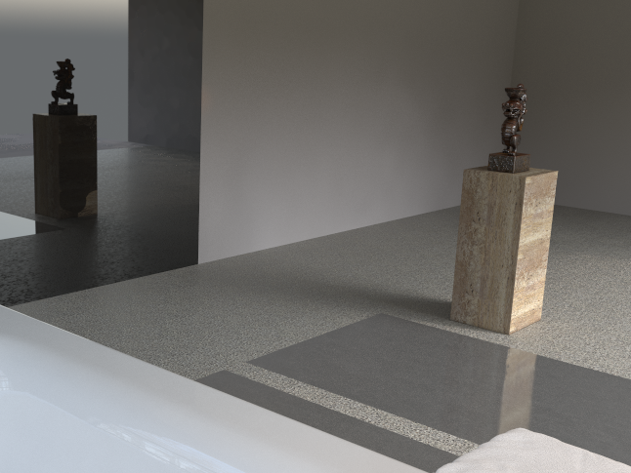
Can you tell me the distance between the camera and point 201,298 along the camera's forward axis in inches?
163

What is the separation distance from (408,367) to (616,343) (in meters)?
1.03

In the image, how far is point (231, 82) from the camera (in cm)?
477

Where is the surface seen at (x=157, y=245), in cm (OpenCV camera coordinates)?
(-83, 5, 452)

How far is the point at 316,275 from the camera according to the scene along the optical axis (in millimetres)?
4690

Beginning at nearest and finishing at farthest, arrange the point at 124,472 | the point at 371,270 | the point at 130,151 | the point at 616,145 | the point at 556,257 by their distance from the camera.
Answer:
the point at 124,472, the point at 130,151, the point at 371,270, the point at 556,257, the point at 616,145

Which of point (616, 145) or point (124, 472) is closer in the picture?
point (124, 472)

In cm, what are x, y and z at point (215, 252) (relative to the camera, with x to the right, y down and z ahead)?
(-57, 9, 489)

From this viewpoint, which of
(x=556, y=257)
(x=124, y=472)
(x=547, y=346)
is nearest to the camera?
(x=124, y=472)

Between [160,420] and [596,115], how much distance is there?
20.0 ft

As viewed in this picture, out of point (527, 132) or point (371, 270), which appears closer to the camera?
point (371, 270)

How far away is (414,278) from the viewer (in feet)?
15.5

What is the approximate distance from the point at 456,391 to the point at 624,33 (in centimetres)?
461

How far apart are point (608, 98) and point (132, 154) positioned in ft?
13.9

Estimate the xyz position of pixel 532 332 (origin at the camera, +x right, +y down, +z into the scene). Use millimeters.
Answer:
(958, 425, 3924)

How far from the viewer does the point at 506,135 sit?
384 centimetres

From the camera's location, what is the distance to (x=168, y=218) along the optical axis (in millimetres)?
4554

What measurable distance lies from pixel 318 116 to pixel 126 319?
7.15 feet

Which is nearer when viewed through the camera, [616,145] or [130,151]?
[130,151]

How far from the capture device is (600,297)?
14.9ft

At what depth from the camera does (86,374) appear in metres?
1.81

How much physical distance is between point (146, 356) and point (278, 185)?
2.10 m

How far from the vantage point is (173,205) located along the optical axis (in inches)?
180
